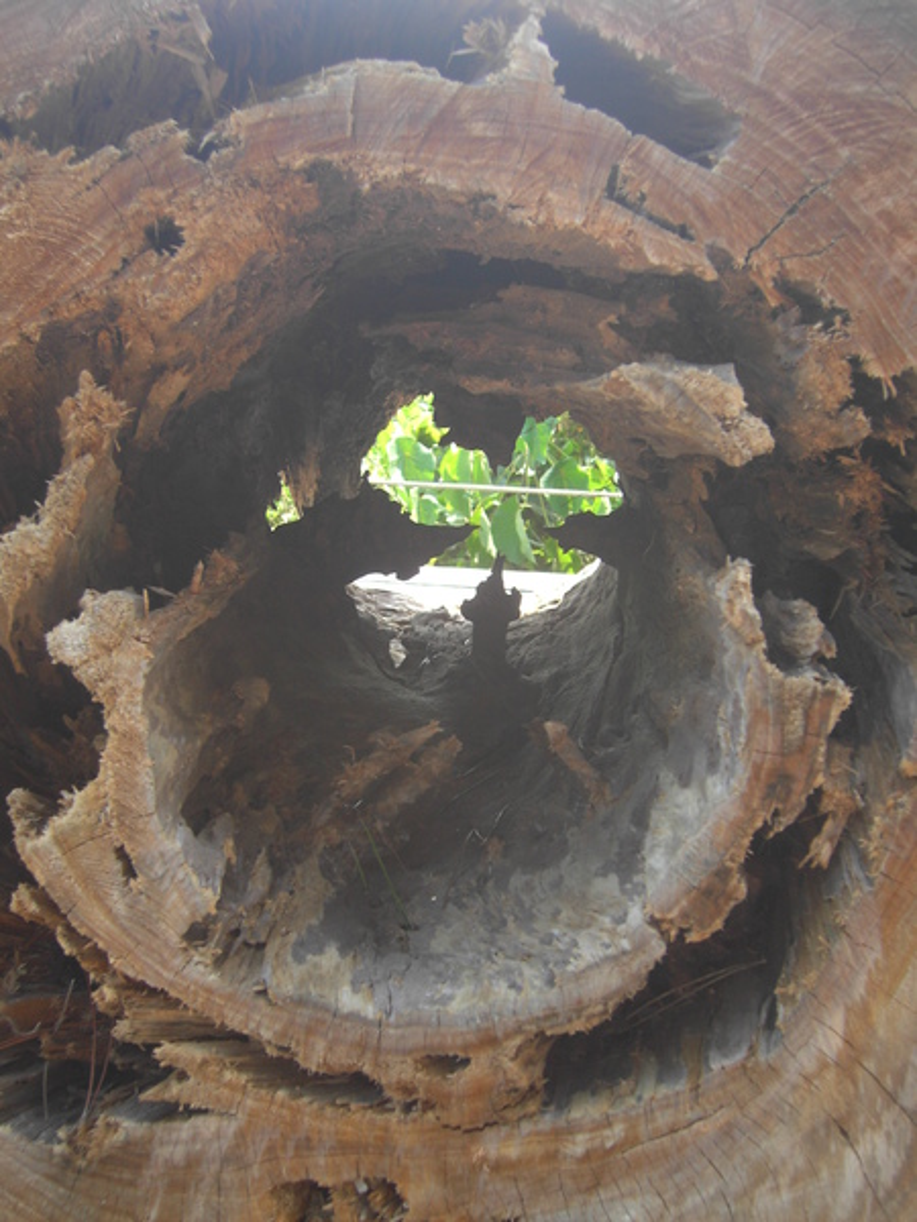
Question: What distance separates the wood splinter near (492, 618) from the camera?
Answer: 1.42 metres

